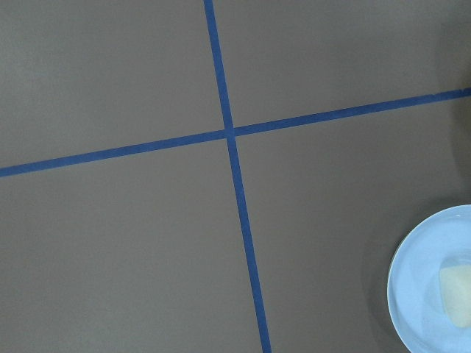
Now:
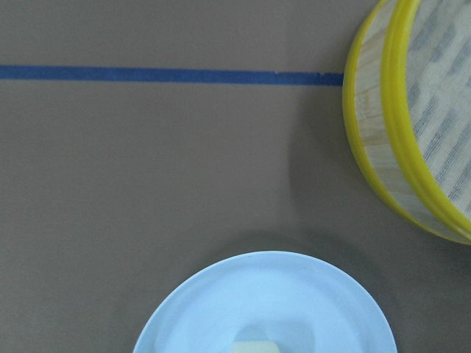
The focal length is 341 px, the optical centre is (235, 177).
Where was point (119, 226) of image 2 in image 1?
[354, 207]
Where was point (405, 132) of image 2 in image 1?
out of view
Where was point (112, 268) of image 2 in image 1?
[354, 233]
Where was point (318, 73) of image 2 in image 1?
[460, 90]
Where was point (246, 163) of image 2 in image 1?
[425, 154]
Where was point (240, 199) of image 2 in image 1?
[425, 178]
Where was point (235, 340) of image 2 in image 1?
[441, 268]
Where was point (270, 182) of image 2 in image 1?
[443, 164]
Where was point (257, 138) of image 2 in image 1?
[429, 137]
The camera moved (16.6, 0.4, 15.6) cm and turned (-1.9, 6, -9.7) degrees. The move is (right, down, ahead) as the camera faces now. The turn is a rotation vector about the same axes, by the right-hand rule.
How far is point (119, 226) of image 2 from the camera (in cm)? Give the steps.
In image 1: (354, 207)
Lens distortion: small
With the camera's turn undone = (354, 207) rotated by (1.9, -6, 9.7) degrees = (310, 211)
Disparity in x = 310 − 119 = 191 px
Pixels from centre = 310 − 235 = 75 px
Depth = (focal length × move right − pixels from centre × move ahead) ÷ disparity = (341 × 16.6 − 75 × 15.6) ÷ 191 = (5660.6 − 1170) ÷ 191 = 4490.6 ÷ 191 = 23.5 cm
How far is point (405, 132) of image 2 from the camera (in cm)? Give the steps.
In image 1: out of view, so can't triangulate
Depth by eye ≈ 18.6 cm
